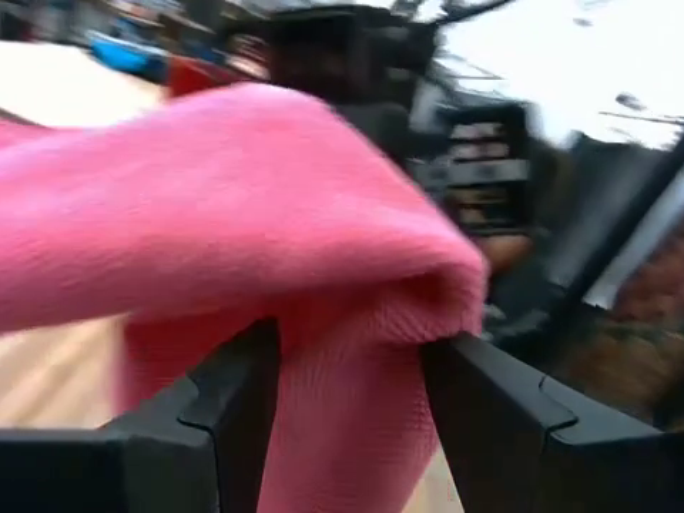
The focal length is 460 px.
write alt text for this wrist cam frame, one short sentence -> A gripper holds a bright pink cloth over a light surface, with a blurry, cluttered background.
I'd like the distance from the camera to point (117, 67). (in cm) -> about 250.1 centimeters
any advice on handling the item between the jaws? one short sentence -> Keep a steady grip and move slowly so the soft fabric doesn't swing or snag on nearby things.
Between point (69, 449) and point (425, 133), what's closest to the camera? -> point (69, 449)
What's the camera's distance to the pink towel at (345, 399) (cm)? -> about 10.8 centimeters
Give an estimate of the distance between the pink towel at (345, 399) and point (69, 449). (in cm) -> about 8.0 centimeters
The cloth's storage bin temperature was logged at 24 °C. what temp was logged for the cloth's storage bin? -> 24 °C
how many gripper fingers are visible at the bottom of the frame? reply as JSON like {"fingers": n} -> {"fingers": 2}
